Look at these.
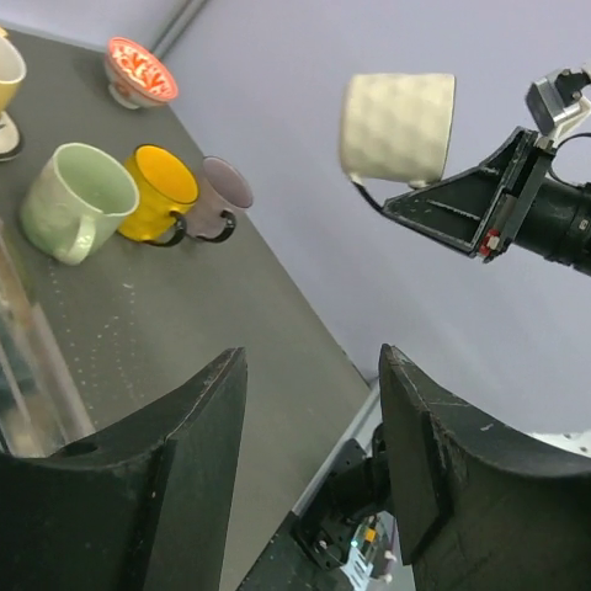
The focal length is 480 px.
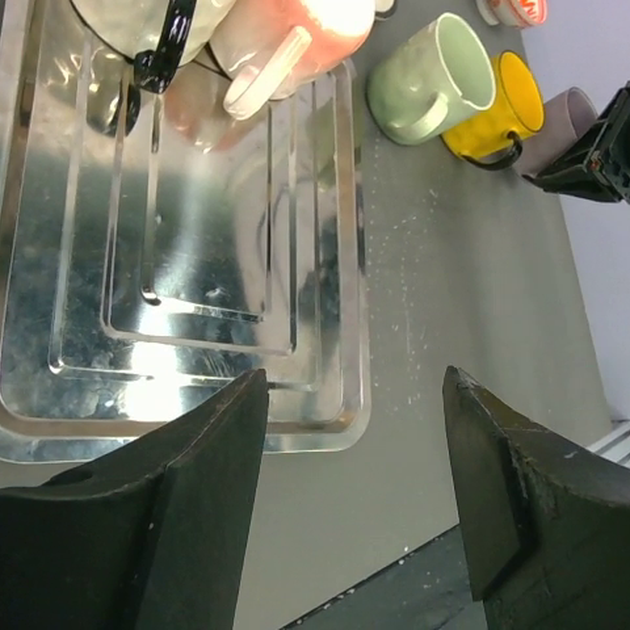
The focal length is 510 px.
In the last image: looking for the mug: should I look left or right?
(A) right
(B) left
(A)
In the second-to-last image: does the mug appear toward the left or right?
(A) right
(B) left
(A)
